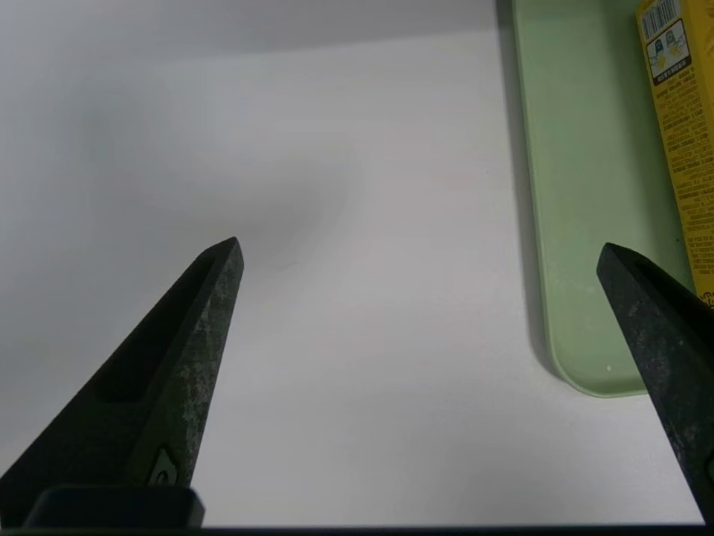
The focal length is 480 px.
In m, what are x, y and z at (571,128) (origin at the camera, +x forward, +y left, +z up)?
(0.282, -0.130, 0.084)

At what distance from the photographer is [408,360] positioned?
0.943 feet

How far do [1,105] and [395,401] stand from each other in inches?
11.85

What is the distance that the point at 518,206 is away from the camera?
28.5cm

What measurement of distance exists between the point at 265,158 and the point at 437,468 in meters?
0.214

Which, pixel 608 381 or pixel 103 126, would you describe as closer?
pixel 608 381

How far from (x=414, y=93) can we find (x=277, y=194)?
103 mm

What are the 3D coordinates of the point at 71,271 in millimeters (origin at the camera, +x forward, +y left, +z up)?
(300, 173, -2)

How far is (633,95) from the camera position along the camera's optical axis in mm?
280

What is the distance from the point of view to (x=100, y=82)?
0.301 metres

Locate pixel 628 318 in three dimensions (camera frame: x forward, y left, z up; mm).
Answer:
(105, -62, -11)

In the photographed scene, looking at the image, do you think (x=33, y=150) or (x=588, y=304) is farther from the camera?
(x=33, y=150)

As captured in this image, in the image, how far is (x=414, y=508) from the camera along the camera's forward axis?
0.286 m

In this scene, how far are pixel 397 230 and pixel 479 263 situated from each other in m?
0.053

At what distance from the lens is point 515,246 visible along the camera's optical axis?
285mm

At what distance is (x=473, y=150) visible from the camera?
11.29 inches

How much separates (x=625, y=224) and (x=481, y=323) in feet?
0.345

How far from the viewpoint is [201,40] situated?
298 millimetres

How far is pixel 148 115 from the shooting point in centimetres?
29.9

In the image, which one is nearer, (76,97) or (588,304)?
(588,304)

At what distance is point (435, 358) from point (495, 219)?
91 millimetres
